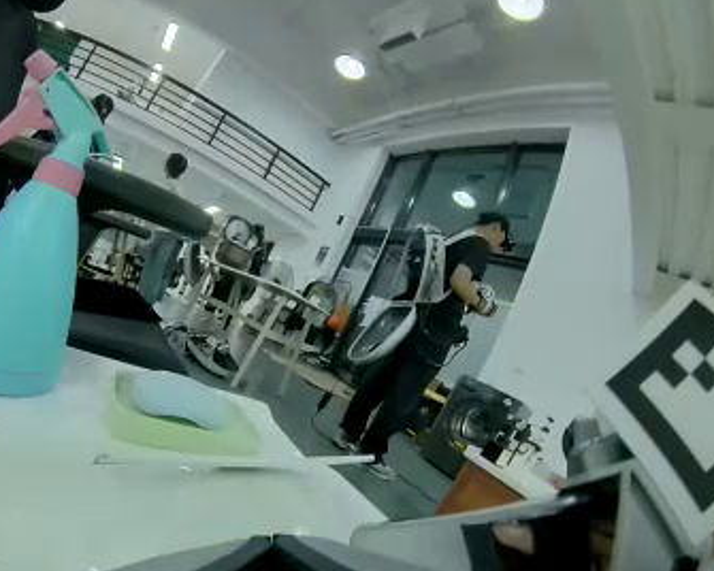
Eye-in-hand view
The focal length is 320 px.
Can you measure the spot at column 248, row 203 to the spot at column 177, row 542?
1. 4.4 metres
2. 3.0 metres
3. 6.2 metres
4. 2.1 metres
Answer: 3
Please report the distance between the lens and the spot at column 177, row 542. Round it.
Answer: 0.1 metres
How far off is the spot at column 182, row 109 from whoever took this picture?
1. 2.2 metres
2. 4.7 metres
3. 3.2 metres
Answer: 2
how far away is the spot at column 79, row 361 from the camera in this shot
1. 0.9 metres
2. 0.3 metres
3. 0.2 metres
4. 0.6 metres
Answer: 3
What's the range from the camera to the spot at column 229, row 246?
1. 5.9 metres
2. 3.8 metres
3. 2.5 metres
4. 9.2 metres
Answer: 3
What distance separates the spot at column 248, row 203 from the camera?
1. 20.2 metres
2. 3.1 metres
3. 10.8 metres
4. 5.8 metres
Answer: 4
